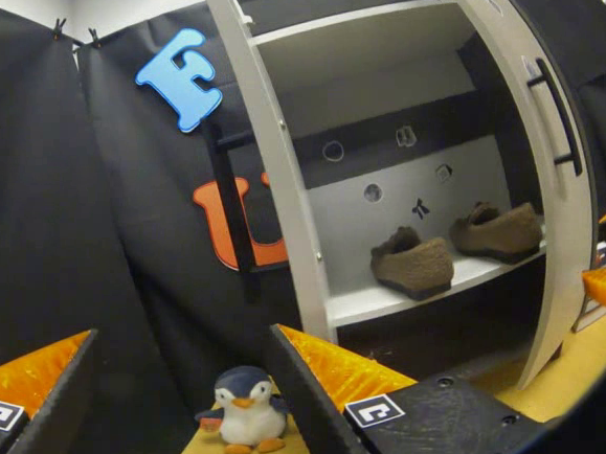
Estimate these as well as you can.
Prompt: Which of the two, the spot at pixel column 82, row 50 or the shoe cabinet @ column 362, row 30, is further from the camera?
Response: the spot at pixel column 82, row 50

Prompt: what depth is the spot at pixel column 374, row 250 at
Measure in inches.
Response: around 23.1 inches

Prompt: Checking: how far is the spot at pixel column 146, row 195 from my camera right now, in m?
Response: around 0.861 metres

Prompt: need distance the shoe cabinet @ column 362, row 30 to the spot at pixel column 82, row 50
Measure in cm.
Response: around 93.5 centimetres

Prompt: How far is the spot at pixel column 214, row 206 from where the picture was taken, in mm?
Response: around 925 millimetres

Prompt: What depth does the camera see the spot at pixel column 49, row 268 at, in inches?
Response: around 22.3 inches

